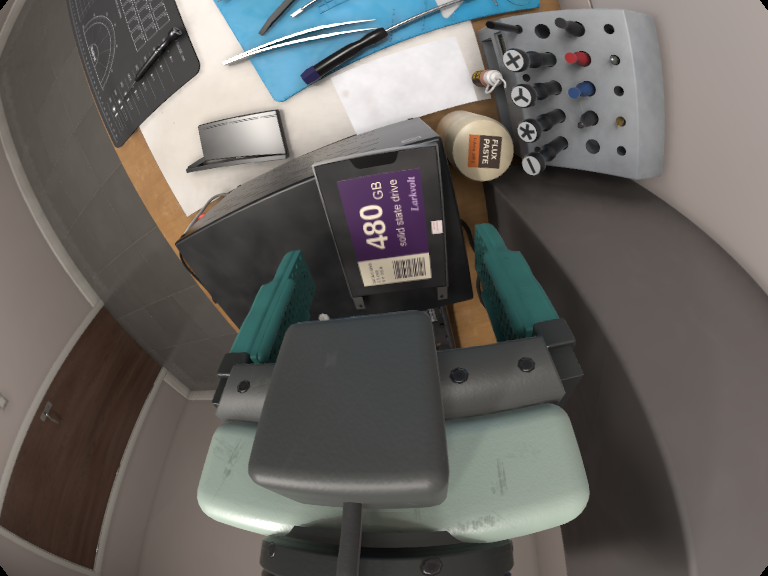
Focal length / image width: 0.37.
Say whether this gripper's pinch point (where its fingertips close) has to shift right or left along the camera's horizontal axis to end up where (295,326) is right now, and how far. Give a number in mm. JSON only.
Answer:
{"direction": "left", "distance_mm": 22}

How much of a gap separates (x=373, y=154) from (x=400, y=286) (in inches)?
3.75

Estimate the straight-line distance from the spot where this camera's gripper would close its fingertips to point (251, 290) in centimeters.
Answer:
12.9

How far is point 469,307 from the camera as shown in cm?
41.2

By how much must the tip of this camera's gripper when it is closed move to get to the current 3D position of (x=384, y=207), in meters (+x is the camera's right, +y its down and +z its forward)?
(-0.003, -0.031, 0.009)

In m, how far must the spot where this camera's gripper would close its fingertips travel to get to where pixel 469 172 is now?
0.111

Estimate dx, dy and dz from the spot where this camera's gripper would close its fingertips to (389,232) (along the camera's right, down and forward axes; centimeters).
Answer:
(0.0, -1.8, 2.0)

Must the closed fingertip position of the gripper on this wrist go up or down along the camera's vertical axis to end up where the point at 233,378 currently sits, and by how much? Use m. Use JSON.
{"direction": "down", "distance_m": 0.045}

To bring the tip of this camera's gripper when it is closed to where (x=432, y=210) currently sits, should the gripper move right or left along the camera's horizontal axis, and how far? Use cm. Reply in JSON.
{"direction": "right", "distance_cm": 2.6}

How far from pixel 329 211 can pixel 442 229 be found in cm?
7.1

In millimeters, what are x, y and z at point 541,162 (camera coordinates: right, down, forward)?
(100, -79, 150)

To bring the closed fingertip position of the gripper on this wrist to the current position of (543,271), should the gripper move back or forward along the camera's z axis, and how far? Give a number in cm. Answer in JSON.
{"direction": "forward", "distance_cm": 1.9}

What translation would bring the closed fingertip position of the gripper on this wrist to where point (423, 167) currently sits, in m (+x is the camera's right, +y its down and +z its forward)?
(0.019, -0.051, -0.007)

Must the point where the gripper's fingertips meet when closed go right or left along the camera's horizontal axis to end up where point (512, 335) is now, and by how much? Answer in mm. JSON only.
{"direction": "right", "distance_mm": 45}

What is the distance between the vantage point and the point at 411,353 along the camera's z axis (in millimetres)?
48

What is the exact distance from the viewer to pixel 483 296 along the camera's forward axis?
134mm

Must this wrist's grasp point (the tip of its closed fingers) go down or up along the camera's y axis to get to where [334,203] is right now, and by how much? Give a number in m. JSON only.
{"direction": "up", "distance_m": 0.034}

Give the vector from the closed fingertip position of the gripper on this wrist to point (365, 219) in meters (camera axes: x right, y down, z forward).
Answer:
(-0.014, -0.025, 0.014)

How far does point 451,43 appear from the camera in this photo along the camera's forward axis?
0.195 metres

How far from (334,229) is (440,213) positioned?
67mm
